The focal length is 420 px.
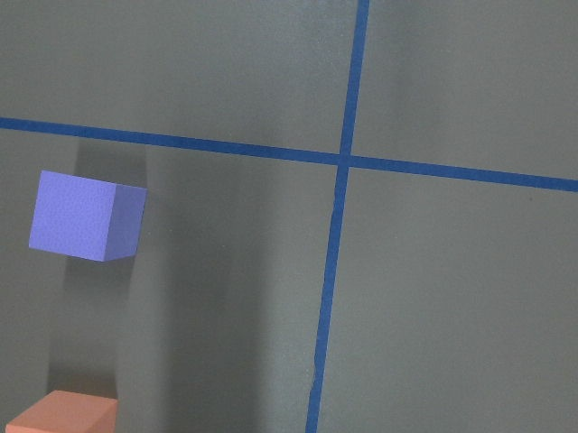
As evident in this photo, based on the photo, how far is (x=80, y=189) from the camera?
31.7cm

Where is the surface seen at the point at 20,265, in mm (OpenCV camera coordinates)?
(-247, 47, 382)

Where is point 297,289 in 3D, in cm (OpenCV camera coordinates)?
(0.7, 6.6, 37.1)

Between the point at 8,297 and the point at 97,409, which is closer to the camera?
the point at 97,409

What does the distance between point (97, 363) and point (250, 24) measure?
0.336 meters

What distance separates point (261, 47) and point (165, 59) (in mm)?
87

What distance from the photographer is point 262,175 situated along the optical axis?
37.1 centimetres

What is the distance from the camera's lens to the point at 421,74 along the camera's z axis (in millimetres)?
363

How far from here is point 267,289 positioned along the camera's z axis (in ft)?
1.221

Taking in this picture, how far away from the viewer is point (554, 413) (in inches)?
14.26

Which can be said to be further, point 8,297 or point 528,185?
point 8,297

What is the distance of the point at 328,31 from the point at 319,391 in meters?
0.319

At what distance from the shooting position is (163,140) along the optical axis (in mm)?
374

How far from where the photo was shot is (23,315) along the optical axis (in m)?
0.383

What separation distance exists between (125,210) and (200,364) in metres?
0.153

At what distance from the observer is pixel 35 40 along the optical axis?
379 mm

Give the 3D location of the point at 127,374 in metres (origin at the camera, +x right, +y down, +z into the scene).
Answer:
(-0.147, 0.146, 0.379)

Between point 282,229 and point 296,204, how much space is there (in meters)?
0.026

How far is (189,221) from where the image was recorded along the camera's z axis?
1.228ft

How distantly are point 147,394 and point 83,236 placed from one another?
16.2 centimetres
